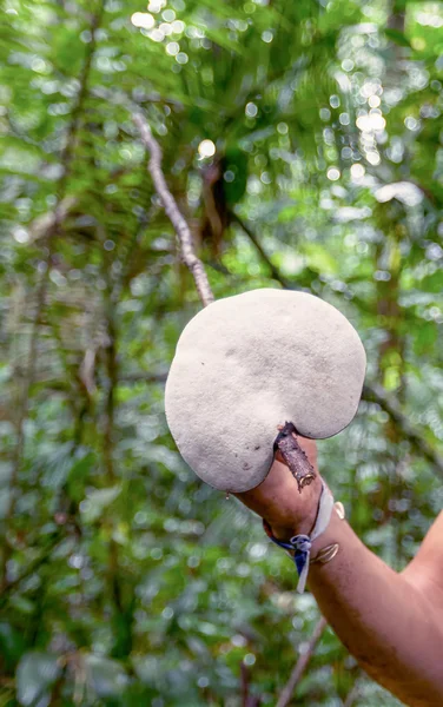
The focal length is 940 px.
Prompt: Depth of the mushroom cap near <259, 381> from the viewer? In cm, please. Answer in a sentence.
Response: The mushroom cap near <259, 381> appears at a camera distance of 90.6 centimetres.

Prompt: I want to know how far the brown mushroom stem near <293, 455> is from the camera. In cm, please. Answer in a sentence.
Response: The estimated depth of the brown mushroom stem near <293, 455> from the camera is 86.8 centimetres.

Prompt: depth from camera for point <251, 448>
In cm, please. Answer in a sentence.
Response: By my estimate, point <251, 448> is 88.4 centimetres from the camera.

Prompt: What is the distance between the camera and point <304, 305>? In cm, please. Answer in a sentence.
Response: From the lens, point <304, 305> is about 92.5 centimetres away.

Prompt: what is distance of point <295, 363> to the camera
In cm, please. Answer in a sentence.
Response: The estimated depth of point <295, 363> from the camera is 91.0 centimetres.

Prompt: How far from the brown mushroom stem near <293, 455> is the mushroom cap near <259, 381>? In cm, please. Answer in a sentence.
Response: The actual distance between the mushroom cap near <259, 381> and the brown mushroom stem near <293, 455> is close to 8.3 centimetres.

